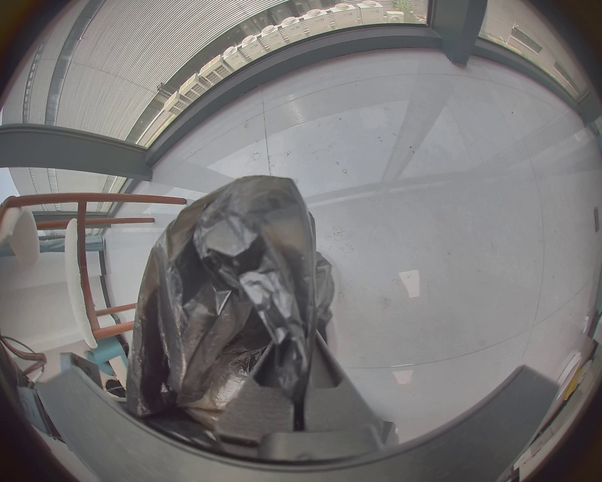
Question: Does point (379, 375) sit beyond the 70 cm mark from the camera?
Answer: No.

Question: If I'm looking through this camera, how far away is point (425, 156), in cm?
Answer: Approximately 29.0 cm.

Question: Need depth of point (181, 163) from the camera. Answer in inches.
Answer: The camera is 22.7 in from point (181, 163).

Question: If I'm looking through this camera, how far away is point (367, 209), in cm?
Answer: The camera is 35.1 cm from point (367, 209).

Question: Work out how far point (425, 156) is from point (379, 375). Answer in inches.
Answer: Best guess: 23.0 in.

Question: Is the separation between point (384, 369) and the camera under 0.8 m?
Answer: Yes.

